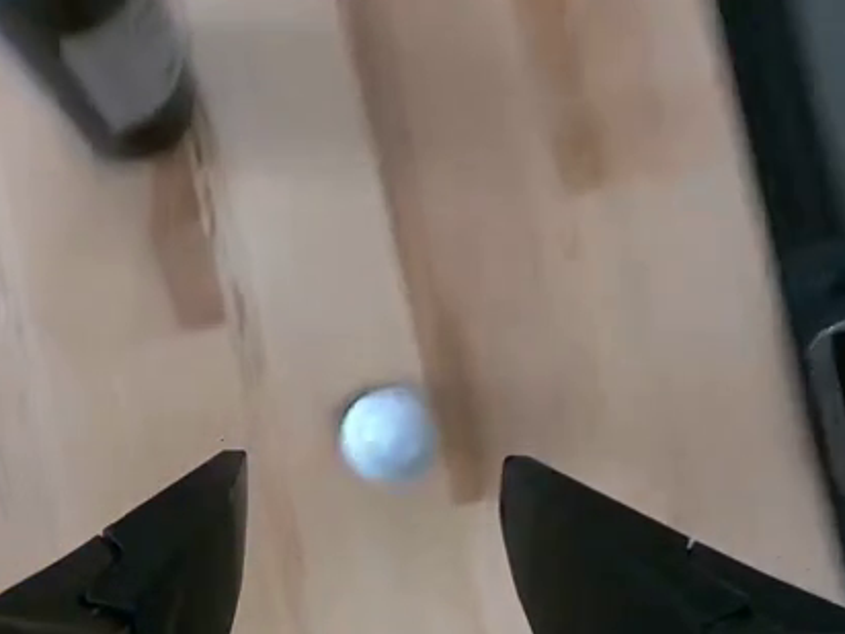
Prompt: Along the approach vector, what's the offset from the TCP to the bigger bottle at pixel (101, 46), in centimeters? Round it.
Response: 2 cm.

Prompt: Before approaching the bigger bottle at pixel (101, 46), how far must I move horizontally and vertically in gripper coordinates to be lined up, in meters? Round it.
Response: 0.05 m left, 0.07 m up.

